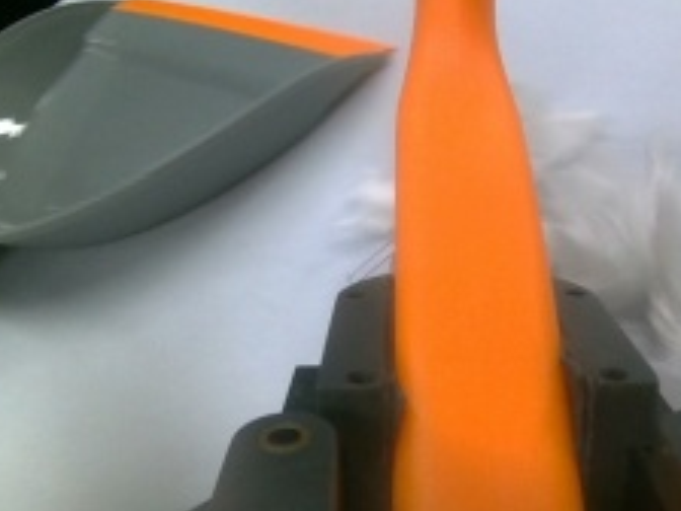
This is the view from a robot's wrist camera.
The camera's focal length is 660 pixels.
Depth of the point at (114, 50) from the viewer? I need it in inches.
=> 12.8 inches
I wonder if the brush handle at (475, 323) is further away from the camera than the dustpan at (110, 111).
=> no
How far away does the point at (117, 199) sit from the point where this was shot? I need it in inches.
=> 8.0 inches
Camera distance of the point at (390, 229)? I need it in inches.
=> 7.5 inches
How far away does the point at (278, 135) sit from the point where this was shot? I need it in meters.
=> 0.223 meters
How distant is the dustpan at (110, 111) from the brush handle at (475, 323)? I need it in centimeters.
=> 25.1 centimeters
